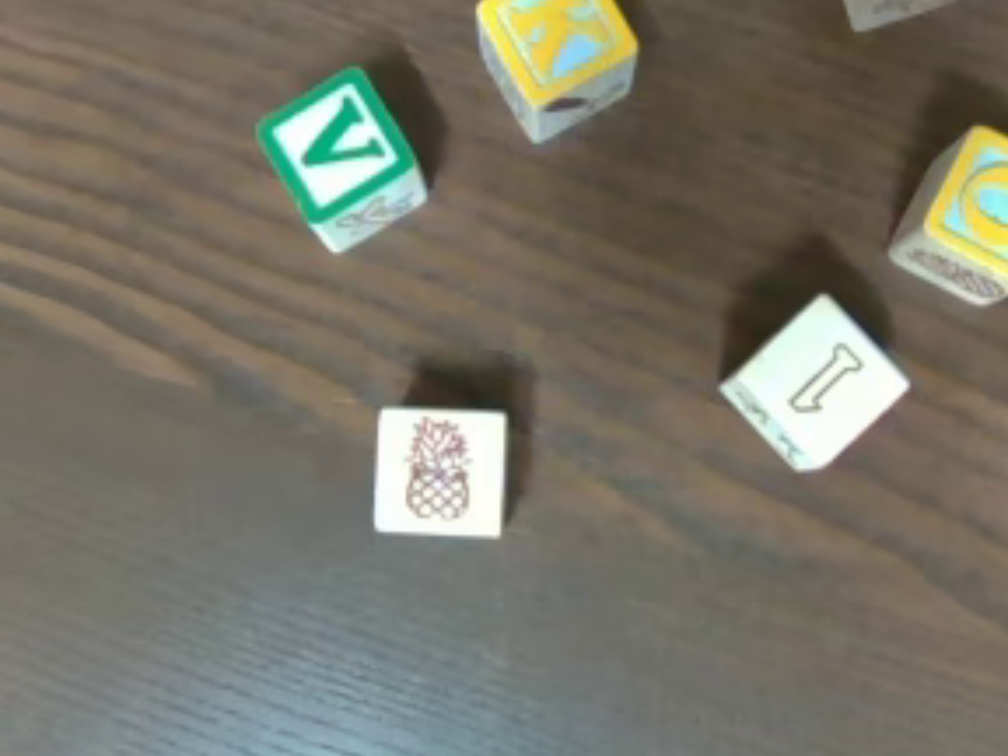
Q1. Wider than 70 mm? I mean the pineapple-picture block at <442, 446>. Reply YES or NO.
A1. NO

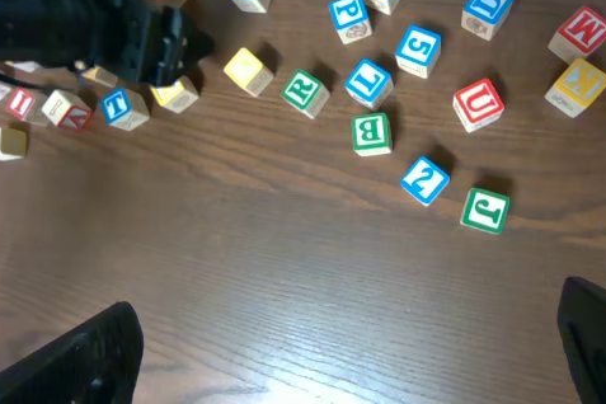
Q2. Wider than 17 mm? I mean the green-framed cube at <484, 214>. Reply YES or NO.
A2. YES

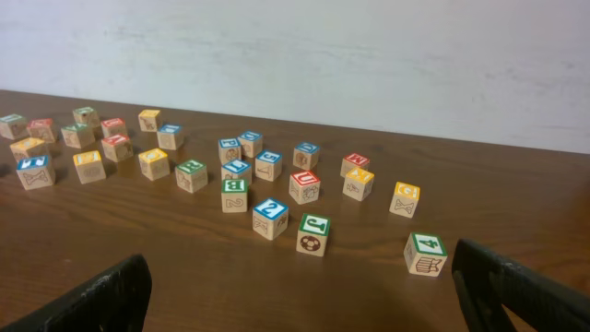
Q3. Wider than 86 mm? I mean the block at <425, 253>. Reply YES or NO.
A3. NO

